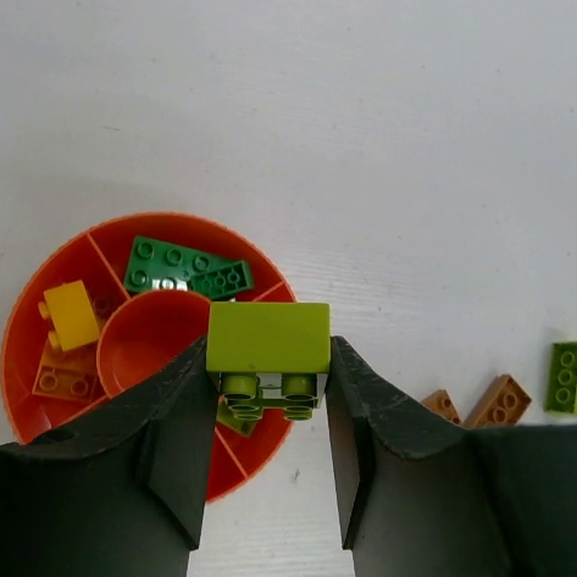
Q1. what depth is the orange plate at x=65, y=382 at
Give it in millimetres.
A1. 262 millimetres.

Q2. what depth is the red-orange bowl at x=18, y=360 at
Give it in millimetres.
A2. 229 millimetres.

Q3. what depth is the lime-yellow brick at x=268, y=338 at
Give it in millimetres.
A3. 119 millimetres.

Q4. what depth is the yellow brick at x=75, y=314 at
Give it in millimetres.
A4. 235 millimetres.

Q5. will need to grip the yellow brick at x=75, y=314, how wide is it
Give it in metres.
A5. 0.019 metres.

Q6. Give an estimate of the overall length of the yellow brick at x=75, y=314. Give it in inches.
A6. 1.2 inches.

